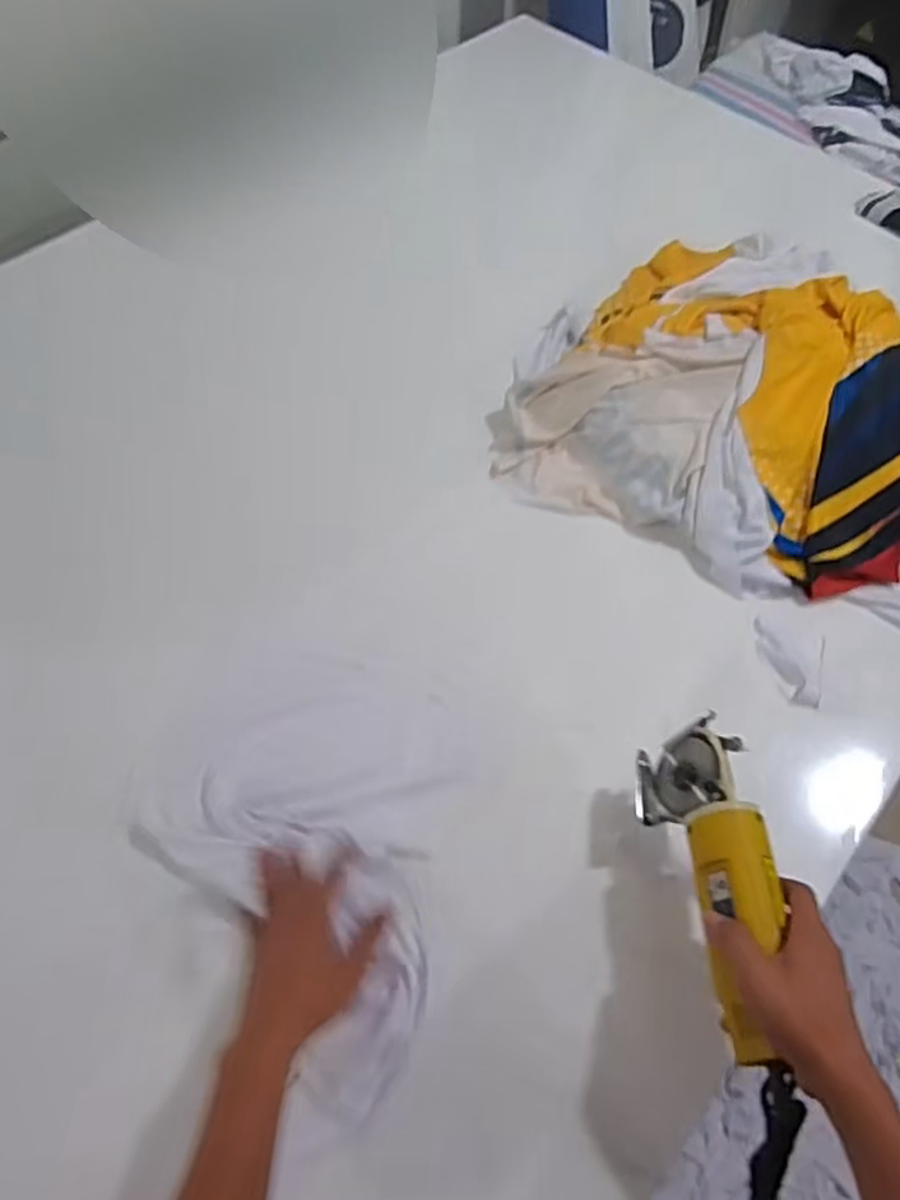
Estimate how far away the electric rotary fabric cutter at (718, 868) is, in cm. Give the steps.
Opposite edges: (678, 731), (772, 1064)
Actual span across the line of sight ≈ 26.0 cm
Span in pixels = √((772 - 678)² + (1064 - 731)²) = 346 px
Focal length ≈ 800 px
Depth = focal length × actual span / span in pixels = 800 × 26.0 / 346 = 60.1 cm
